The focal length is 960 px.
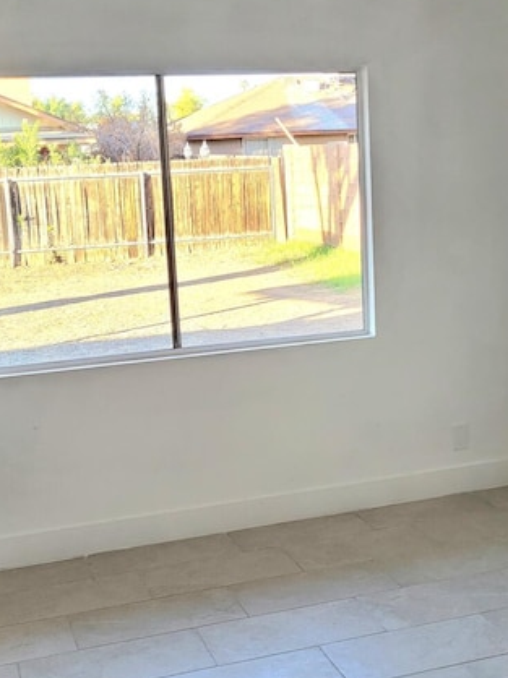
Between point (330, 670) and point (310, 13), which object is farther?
point (310, 13)

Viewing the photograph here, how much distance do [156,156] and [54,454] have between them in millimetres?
1286

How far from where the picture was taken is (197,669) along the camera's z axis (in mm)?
3059

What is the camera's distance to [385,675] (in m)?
2.96

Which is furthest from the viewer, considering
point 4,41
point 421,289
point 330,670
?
point 421,289

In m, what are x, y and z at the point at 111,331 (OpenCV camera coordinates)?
(-0.59, -0.03, 4.00)

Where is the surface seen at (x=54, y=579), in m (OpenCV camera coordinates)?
(-0.78, 0.94, 3.77)

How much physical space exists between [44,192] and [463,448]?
2.23m

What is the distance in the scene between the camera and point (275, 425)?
418 cm

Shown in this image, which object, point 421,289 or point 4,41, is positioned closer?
point 4,41

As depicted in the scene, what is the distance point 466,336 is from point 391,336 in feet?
1.26

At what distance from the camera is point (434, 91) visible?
419cm

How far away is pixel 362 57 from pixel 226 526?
2104 millimetres

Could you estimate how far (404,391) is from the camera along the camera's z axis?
4.36m

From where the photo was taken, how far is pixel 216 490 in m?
4.15

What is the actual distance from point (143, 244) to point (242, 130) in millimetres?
646

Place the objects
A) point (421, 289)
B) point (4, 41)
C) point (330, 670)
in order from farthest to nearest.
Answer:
point (421, 289) > point (4, 41) > point (330, 670)

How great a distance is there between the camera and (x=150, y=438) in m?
4.02

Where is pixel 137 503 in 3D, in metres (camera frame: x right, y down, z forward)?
(-0.49, 0.69, 4.05)

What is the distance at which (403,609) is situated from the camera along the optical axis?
11.1 ft

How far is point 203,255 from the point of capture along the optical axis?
4071mm

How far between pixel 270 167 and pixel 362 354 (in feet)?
3.02

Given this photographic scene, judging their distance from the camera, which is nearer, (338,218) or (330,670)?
(330,670)
